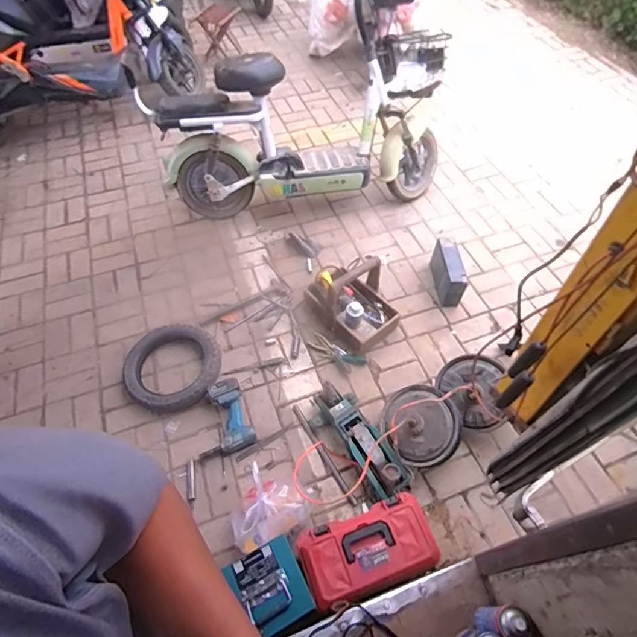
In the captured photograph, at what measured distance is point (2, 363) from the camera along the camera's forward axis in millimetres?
1571

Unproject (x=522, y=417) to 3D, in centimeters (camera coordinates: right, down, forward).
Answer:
(52.1, 25.4, 107.6)

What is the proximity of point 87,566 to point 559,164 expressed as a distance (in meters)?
2.679

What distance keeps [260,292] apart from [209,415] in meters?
0.557

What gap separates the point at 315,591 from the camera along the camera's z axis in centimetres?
106.6

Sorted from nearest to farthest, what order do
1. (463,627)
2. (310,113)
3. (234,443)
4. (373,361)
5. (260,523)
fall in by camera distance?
(463,627) → (260,523) → (234,443) → (373,361) → (310,113)

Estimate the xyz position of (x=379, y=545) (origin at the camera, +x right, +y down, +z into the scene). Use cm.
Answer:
(16.3, 60.2, 111.6)

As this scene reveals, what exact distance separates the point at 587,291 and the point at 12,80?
2659 mm

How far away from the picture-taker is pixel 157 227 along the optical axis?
2.016 metres

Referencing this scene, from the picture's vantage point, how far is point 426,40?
1.824 metres

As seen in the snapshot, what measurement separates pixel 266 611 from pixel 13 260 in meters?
1.811

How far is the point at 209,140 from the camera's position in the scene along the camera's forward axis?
1.732 m

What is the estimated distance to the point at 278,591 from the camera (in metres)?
0.929

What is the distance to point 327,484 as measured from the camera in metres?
1.362

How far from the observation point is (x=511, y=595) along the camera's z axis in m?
0.842

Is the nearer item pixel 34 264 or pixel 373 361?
pixel 373 361

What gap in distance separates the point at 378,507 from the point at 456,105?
2329mm

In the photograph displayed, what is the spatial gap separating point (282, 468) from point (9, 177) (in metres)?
2.045

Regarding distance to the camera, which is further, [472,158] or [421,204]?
[472,158]

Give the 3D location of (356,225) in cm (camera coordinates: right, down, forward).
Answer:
(18.4, -45.2, 205.0)

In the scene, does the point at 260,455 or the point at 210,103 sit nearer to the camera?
the point at 260,455

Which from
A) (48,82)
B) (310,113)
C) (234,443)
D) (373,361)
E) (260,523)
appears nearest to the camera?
(260,523)

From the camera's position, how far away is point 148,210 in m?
2.066
